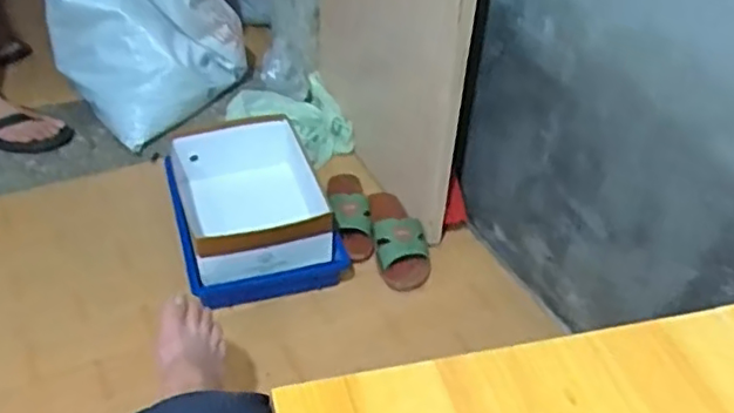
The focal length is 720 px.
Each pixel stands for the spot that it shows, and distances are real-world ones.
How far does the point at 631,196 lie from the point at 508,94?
26.4cm

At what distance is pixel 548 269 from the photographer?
1.13m

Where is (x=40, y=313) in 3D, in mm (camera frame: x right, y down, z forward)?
(-495, 163, 1091)

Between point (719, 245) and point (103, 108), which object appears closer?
point (719, 245)

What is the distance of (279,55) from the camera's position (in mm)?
1516

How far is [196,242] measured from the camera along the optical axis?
1068mm

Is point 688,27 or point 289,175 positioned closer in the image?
point 688,27

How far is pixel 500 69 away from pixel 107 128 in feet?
2.57

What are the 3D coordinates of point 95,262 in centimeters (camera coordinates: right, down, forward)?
(-42.7, 8.8, 113.2)

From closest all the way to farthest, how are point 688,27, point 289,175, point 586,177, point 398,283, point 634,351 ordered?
1. point 634,351
2. point 688,27
3. point 586,177
4. point 398,283
5. point 289,175

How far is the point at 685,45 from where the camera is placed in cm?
78.8

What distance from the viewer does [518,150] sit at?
1.11 meters

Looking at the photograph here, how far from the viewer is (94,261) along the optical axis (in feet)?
3.72

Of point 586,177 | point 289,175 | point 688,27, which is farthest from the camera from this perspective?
point 289,175

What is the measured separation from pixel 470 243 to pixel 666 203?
448 millimetres

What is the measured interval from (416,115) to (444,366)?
871 millimetres

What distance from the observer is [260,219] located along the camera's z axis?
1.31 meters

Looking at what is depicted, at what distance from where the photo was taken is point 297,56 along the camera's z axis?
1.49 m

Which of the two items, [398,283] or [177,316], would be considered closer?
[177,316]

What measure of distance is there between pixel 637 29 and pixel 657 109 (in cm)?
9.5

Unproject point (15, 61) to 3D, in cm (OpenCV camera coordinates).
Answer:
(-76.0, -31.4, 155.8)

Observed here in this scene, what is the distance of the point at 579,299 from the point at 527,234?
0.13m

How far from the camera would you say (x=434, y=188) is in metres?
1.17
